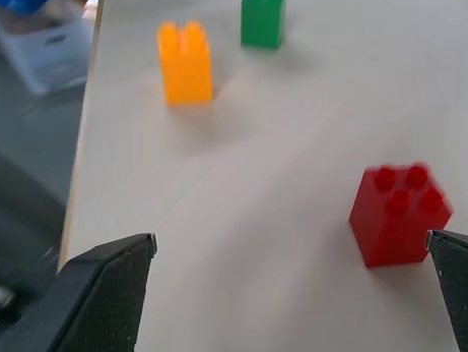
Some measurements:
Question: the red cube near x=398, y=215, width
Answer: The true width of the red cube near x=398, y=215 is 49 millimetres.

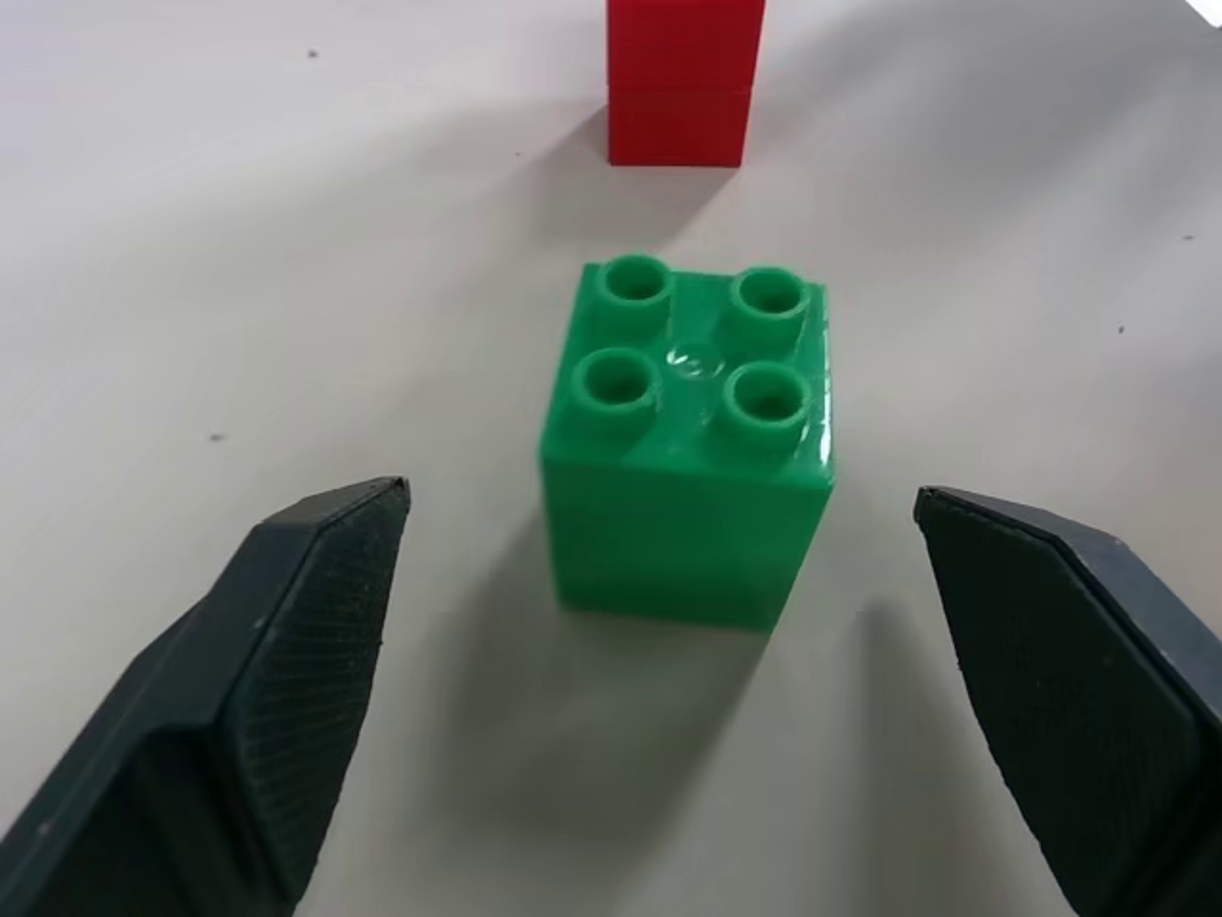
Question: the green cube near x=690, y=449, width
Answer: The true width of the green cube near x=690, y=449 is 30 millimetres.

